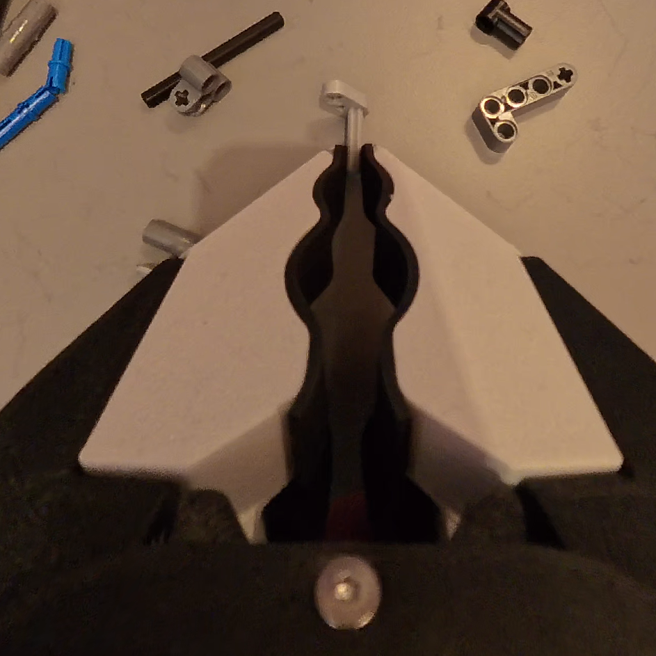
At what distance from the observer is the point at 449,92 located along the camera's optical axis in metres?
0.153

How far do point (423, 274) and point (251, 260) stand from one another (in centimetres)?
2.9

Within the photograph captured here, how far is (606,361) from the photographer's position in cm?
7.8

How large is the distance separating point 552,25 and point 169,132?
0.395 feet

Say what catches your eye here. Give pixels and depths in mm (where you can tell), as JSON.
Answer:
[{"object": "small light grey peg", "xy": [348, 105], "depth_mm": 150}, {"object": "desk", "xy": [86, 312]}]

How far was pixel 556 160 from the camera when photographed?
15.2 cm

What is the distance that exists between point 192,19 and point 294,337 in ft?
0.404

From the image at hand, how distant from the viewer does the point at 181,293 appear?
0.292 feet

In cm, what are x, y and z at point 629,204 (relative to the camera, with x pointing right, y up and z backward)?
(8.7, 3.6, -15.2)

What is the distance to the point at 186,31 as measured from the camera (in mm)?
153

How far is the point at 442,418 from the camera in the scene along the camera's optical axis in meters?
0.072

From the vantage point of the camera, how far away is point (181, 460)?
7.0cm

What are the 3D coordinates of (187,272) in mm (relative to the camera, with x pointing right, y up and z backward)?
(-22, 10, -92)

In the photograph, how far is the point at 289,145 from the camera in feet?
0.500
